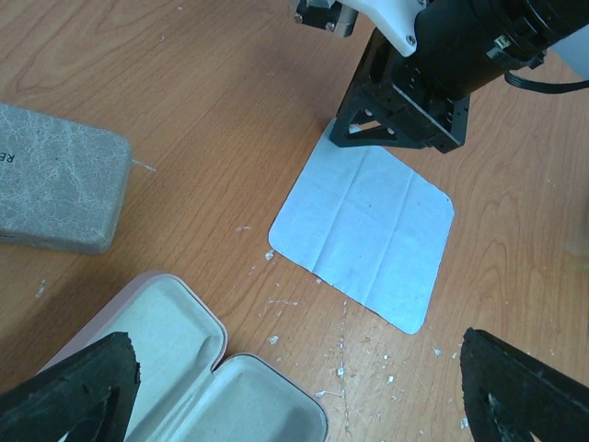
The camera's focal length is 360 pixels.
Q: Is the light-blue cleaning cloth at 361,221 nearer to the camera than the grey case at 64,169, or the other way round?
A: grey case
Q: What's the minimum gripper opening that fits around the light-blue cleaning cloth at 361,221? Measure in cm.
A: 14.0
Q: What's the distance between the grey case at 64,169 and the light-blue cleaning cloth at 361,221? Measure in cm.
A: 20.2
